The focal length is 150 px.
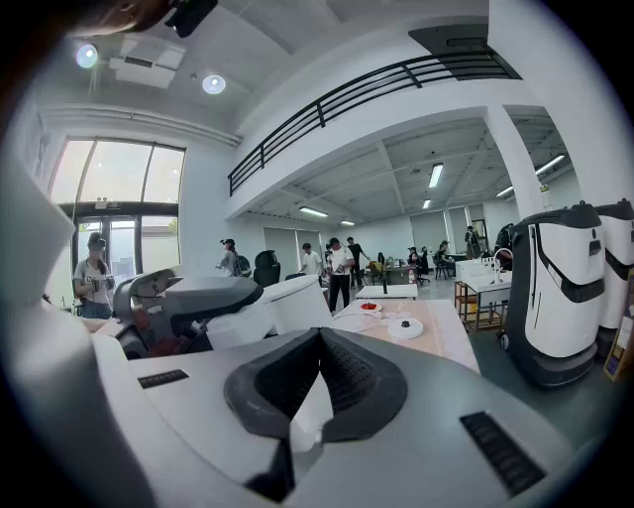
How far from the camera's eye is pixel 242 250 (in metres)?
3.975

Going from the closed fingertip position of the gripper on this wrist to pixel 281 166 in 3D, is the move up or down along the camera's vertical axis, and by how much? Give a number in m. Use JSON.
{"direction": "up", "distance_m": 1.543}

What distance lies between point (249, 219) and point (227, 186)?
1.178 m

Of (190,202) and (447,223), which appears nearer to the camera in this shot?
(190,202)

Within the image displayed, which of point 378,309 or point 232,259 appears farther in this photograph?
point 232,259

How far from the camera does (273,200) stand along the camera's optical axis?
145.16 inches

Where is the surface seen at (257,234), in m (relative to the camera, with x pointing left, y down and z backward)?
(1.899, -0.571, -4.382)

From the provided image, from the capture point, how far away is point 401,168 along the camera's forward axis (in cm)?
236.1

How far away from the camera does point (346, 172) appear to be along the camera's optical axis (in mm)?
2813

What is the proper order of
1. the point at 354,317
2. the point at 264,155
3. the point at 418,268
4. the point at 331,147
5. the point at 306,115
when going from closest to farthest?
the point at 354,317, the point at 331,147, the point at 306,115, the point at 264,155, the point at 418,268

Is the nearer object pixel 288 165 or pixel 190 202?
pixel 288 165

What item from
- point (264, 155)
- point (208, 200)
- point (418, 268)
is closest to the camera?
point (264, 155)

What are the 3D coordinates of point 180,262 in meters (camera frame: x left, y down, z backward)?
(3.219, 0.214, -2.756)

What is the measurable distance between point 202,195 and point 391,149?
439.1 cm

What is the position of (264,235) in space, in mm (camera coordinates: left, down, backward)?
(1716, -561, -4589)

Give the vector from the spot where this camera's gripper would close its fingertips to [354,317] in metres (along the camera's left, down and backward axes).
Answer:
(-0.198, 0.297, -0.656)

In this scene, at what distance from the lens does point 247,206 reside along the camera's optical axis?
309.2 cm

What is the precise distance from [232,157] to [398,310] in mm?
5408

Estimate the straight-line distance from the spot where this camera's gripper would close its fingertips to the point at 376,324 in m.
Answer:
0.668

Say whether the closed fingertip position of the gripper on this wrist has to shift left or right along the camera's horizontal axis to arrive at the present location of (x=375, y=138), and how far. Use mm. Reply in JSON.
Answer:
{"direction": "right", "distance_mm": 724}

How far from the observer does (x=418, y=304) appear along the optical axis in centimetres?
77.1

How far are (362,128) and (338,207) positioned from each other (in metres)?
3.202

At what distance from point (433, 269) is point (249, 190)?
21.647 feet

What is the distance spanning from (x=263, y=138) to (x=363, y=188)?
9.076 ft

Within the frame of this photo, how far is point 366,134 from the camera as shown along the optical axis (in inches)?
58.98

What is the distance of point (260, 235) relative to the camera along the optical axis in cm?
445.3

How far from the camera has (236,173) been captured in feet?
11.806
